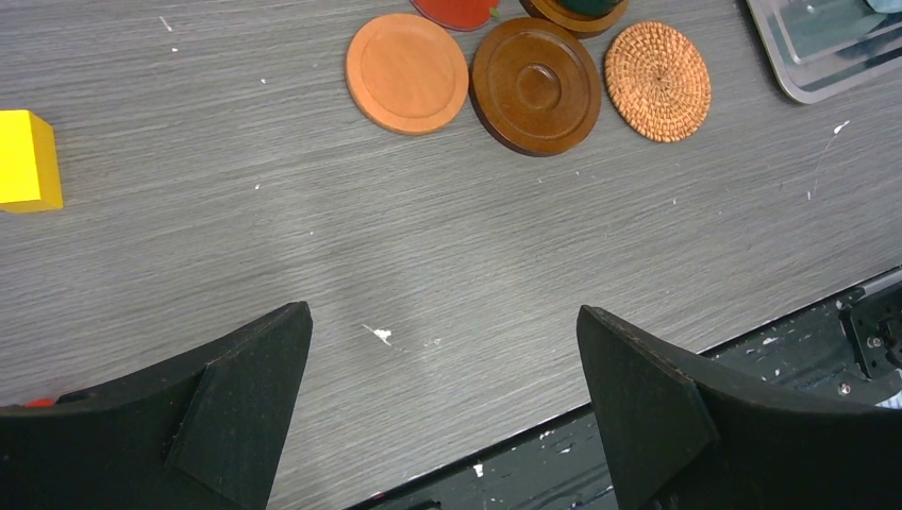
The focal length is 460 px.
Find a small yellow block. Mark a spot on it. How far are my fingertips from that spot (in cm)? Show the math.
Where the fingertips would meet: at (440, 312), depth ≈ 14.9 cm
Small yellow block: at (29, 172), depth ≈ 24.4 cm
Forward = object depth − fingertip depth = 24.4 − 14.9 = 9.5 cm
Right of the fingertips ≈ -22.3 cm
Down from the fingertips ≈ -6.3 cm
Distance = √(forward² + right² + down²) = √(9.5² + (-22.3)² + (-6.3)²) = 25.0 cm
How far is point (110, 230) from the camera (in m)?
0.273
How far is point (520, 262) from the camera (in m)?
0.346
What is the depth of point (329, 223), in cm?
31.0
